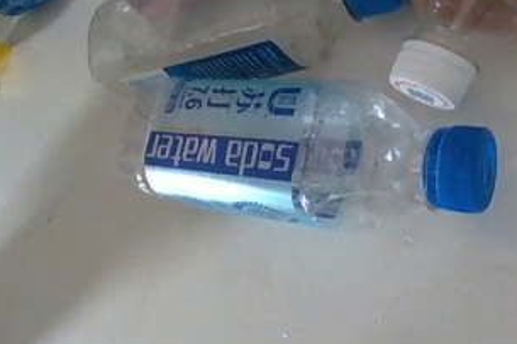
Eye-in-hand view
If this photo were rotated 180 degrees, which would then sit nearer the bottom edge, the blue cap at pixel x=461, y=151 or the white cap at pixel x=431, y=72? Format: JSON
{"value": "the white cap"}

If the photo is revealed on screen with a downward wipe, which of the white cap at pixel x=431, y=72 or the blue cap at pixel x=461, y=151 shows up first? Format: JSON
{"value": "the white cap"}

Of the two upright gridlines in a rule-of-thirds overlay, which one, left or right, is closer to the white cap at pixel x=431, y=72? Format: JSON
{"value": "right"}

